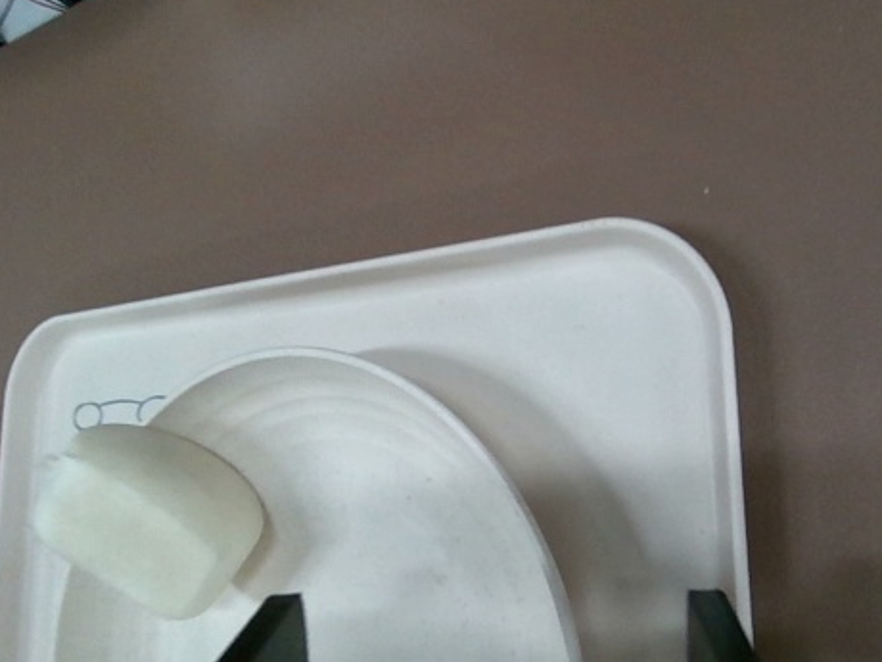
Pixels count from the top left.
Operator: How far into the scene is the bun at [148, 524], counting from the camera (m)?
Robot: roughly 0.207m
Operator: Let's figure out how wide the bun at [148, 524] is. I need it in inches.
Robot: roughly 2.4in
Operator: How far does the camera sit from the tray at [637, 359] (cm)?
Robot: roughly 19.8cm
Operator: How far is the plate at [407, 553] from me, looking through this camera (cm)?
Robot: roughly 21.4cm
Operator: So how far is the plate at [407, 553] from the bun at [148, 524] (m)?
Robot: roughly 0.073m
